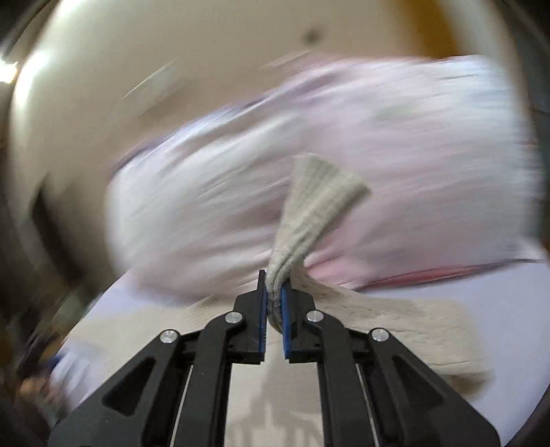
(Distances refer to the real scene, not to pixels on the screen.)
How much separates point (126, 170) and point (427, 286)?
622 millimetres

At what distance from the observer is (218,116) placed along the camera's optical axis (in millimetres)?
297

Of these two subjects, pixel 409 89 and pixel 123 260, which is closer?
pixel 409 89

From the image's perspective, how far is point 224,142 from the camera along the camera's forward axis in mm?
296

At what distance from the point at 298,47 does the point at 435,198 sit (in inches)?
15.14

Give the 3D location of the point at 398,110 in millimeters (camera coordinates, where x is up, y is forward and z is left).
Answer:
(122, 173, -133)

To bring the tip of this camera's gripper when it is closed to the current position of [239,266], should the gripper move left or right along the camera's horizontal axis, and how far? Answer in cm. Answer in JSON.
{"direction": "left", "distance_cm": 5.7}

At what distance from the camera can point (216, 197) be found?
1.010ft

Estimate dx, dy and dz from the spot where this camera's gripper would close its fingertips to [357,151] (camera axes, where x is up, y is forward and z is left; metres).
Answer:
(0.117, 0.080, -0.091)

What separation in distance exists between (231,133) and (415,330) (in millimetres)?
365

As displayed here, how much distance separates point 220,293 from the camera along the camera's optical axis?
35.5 cm

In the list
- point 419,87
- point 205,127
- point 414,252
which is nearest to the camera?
point 419,87

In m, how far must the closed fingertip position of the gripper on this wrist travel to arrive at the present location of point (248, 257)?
0.203

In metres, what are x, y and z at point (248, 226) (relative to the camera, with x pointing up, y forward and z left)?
(-0.003, 0.319, 0.038)

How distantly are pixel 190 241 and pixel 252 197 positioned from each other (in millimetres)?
127

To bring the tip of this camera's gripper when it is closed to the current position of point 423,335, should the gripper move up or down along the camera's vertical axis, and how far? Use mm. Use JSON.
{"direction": "down", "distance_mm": 91}

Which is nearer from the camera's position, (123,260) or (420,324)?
(420,324)

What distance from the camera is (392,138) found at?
0.608 feet

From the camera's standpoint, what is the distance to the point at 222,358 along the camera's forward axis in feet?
0.178

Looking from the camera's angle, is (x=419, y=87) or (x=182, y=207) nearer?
(x=419, y=87)

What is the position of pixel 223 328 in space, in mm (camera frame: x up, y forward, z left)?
(-38, 68, 18)

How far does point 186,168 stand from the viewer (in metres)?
0.308

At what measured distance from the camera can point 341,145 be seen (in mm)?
219

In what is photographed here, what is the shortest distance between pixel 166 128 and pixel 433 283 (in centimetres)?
62.2

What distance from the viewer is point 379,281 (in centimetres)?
28.1

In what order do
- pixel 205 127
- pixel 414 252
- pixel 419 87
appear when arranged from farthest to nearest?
pixel 205 127 > pixel 414 252 > pixel 419 87

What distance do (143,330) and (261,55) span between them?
603 mm
